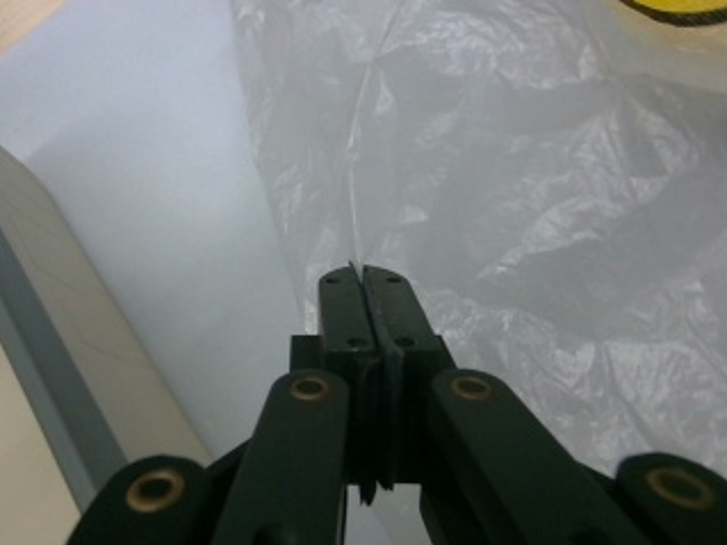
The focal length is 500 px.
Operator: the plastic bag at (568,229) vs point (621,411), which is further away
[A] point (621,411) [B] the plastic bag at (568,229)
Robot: [B]
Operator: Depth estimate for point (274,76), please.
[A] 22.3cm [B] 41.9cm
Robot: [A]
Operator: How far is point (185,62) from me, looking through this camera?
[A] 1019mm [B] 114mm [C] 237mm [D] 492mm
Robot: [C]
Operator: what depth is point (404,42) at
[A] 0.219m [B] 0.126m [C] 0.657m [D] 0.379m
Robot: [A]
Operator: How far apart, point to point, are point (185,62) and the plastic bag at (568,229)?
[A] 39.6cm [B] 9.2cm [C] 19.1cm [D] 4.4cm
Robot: [C]
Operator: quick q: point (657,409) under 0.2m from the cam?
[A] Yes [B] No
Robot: [A]
